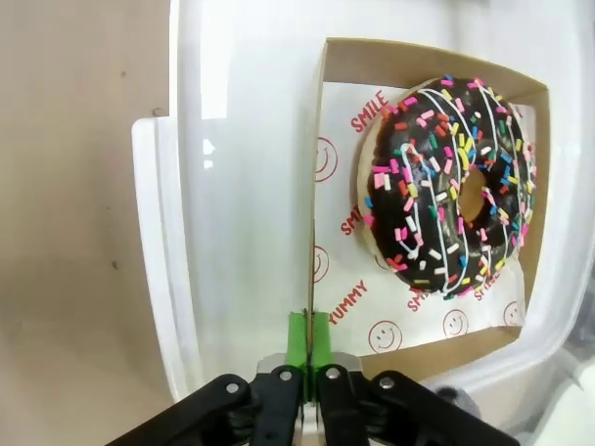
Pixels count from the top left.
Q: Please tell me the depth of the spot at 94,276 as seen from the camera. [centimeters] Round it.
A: About 17 cm.
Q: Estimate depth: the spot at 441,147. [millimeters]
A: About 124 mm.
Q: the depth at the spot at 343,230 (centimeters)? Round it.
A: About 18 cm.
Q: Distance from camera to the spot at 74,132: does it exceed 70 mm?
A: Yep.
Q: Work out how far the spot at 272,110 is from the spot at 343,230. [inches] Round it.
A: About 3 in.
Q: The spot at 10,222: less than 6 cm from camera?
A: Nope.
